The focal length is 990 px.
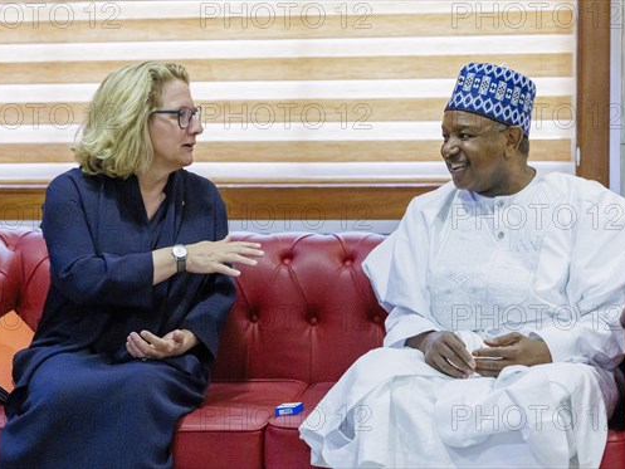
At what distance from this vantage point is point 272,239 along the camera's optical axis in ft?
11.6

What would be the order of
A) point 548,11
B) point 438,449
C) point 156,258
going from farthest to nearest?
point 548,11
point 156,258
point 438,449

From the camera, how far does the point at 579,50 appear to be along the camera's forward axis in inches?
141

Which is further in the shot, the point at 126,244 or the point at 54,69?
the point at 54,69

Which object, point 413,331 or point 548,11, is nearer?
point 413,331

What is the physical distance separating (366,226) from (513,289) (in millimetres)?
962

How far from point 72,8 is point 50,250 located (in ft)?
4.11

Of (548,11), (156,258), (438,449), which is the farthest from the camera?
(548,11)

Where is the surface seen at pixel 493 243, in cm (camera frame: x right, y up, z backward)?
(55, -3, -297)

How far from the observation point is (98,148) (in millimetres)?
3095

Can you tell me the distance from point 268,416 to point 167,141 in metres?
0.93

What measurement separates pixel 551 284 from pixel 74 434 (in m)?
1.42

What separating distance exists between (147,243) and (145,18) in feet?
3.73

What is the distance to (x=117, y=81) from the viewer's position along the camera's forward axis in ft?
10.3

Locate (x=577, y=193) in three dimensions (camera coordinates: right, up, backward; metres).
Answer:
(0.81, 0.13, -3.01)

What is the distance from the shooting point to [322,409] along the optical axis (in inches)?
106

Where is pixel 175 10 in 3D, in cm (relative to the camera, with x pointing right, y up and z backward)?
(-52, 86, -379)

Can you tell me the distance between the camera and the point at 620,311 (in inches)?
108

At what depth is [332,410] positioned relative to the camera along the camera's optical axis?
2.69 meters

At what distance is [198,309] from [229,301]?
0.13 meters

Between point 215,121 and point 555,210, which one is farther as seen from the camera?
point 215,121

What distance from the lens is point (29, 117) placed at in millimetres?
3915

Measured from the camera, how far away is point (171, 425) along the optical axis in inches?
108
